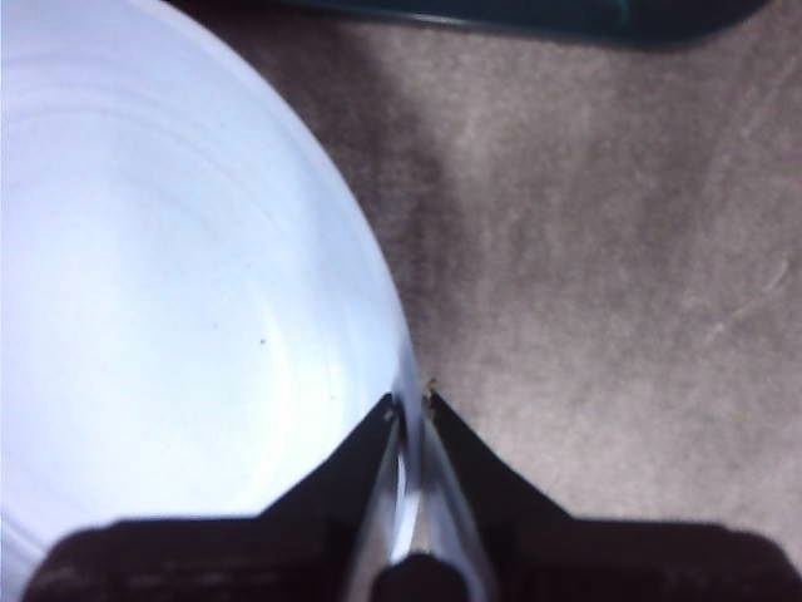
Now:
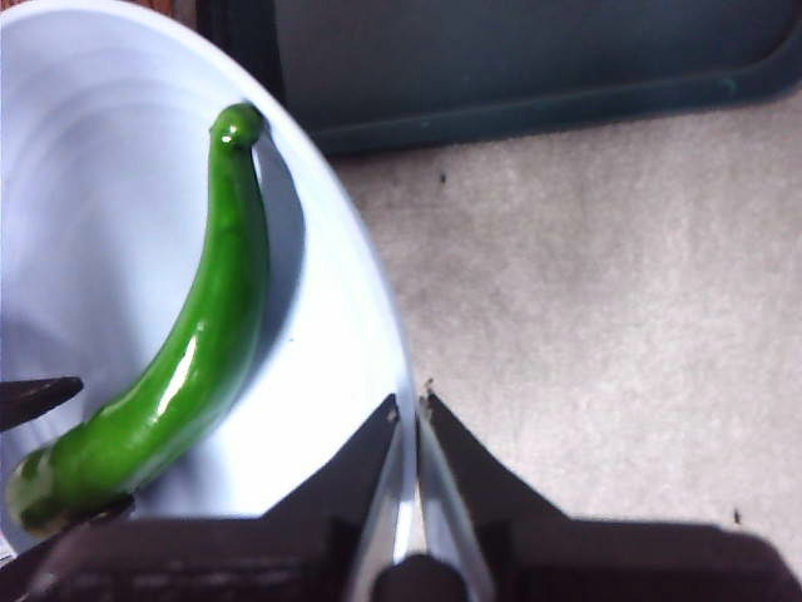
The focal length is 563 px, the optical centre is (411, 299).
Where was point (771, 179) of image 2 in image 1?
[640, 171]
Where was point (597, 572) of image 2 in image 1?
on the gripper
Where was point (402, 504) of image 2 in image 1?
moved
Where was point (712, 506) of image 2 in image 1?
hidden
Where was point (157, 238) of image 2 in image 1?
out of view
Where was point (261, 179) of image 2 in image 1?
out of view
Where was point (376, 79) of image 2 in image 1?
out of view
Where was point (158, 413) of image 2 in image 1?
out of view
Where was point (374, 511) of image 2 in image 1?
on the gripper
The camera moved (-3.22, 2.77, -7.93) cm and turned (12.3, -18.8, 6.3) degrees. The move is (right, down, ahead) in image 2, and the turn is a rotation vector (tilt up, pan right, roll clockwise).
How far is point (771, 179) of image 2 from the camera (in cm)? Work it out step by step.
Match in image 1: (640, 171)
Lens distortion: small
Corrected for the turn = (640, 171) rotated by (-12.3, 18.8, -6.3) degrees = (872, 241)
Parallax in x = 872 - 771 = 101 px
Pixels from centre = 872 - 411 = 461 px
Depth = (focal length * move right - pixels from centre * move ahead) / parallax = (563 * (-3.22) - 461 * (-7.93)) / 101 = (-1812.86 - (-3655.73)) / 101 = 1842.87 / 101 = 18.2 cm
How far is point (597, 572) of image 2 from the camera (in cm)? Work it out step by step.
Match in image 1: it moves with the camera, so can't triangulate
Estimated depth ≈ 5.3 cm
